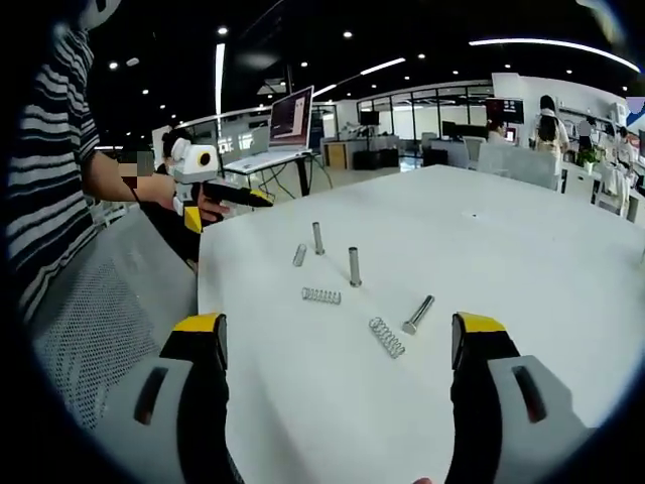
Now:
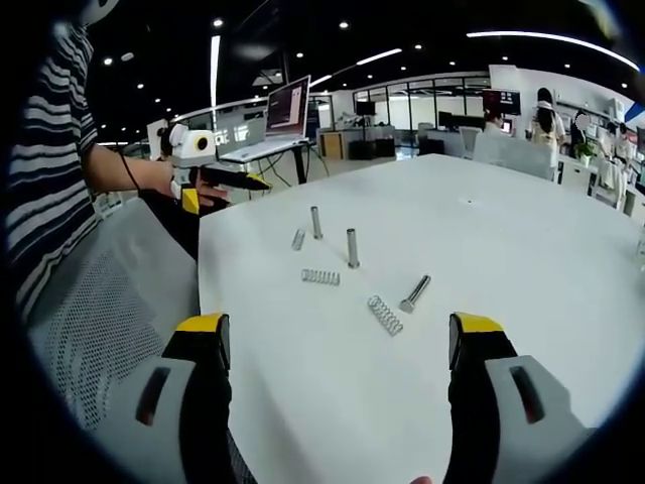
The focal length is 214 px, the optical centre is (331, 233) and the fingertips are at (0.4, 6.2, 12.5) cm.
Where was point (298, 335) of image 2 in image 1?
[298, 354]
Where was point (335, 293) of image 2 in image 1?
[336, 313]
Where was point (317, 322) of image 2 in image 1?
[318, 342]
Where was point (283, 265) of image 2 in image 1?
[284, 281]
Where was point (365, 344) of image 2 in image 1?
[366, 366]
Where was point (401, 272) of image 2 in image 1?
[404, 290]
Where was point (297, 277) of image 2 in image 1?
[298, 295]
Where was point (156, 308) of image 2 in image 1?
[155, 319]
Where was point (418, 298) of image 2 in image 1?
[421, 320]
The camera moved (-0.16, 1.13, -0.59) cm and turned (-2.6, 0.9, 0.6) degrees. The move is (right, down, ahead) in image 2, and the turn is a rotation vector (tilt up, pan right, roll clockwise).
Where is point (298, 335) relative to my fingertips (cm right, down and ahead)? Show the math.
In image 1: (298, 354)
Lens distortion: too large to triangulate
Depth ≈ 21.6 cm
Right of the camera ≈ -3.6 cm
Down from the camera ≈ 11.2 cm
Offset = (right, down, depth) − fingertips = (-3.6, 11.2, 21.6) − (0.4, 6.2, 12.5) = (-4.0, 5.0, 9.1) cm
Between the fingers? no
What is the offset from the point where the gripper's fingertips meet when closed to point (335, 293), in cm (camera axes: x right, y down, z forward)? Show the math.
In image 1: (336, 313)
Lens distortion: small
With the camera's turn undone = (336, 313) rotated by (2.6, -0.9, -0.6) degrees = (333, 302)
Parallax in y = 302 − 293 = 9 px, too small to triangulate
Depth ≈ 27.6 cm
Right of the camera ≈ 0.5 cm
Down from the camera ≈ 8.0 cm
Offset = (right, down, depth) − fingertips = (0.5, 8.0, 27.6) − (0.4, 6.2, 12.5) = (0.1, 1.8, 15.1) cm
Between the fingers? no
